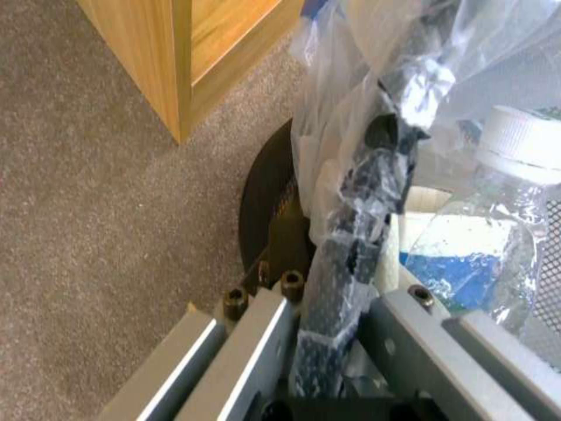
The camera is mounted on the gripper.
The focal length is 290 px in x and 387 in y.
**In this picture, how far from the camera is the spot at pixel (249, 19) (inches)? Tell me briefly.**
Close to 11.1 inches.

**From the viewpoint of this shot, is the spot at pixel (17, 213) under 5 inches away?**
No.

**Tell me the distance from the camera to the spot at pixel (168, 99). (Unit: inches) Tell me briefly.**
10.8 inches or so.

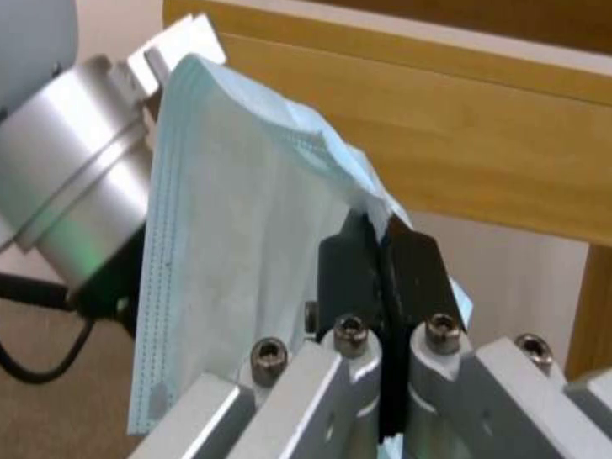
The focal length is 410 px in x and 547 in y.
**In this picture, how far from the camera is the spot at pixel (463, 451) (inches)? Tell me briefly.**
Close to 3.4 inches.

**From the viewpoint of this shot, is the spot at pixel (449, 146) under 30 inches away?**
Yes.

**Tell me the distance from the camera to the spot at pixel (4, 272). (Unit: inches) Tell me briefly.**
42.5 inches or so.

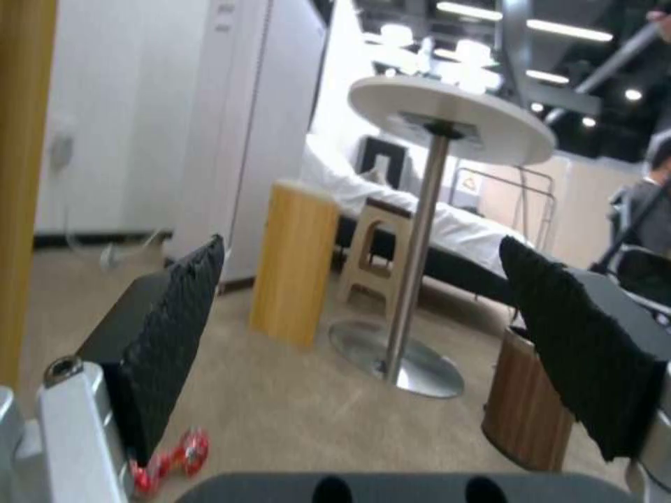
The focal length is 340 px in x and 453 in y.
**In this picture, how far from the camera is the spot at pixel (467, 130) (inches)? Tell me briefly.**
Close to 49.8 inches.

**From the viewpoint of this shot, is the spot at pixel (202, 363) under 27 inches away?**
No.

**Tell me the distance from the camera to the spot at pixel (105, 165). (Unit: inches) Tell me briefly.**
57.4 inches or so.

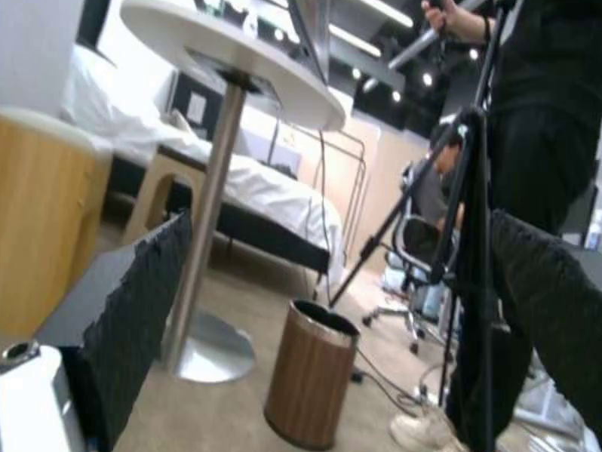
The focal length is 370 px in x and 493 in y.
**In this picture, how far from the camera is the spot at pixel (51, 201) (inches)? Tell me briefly.**
Close to 38.9 inches.

**From the viewpoint of this shot, is the spot at pixel (115, 234) under 60 inches away?**
No.

**Tell me the distance from the camera to the spot at pixel (351, 7). (Unit: inches) Tell me briefly.**
295.5 inches or so.

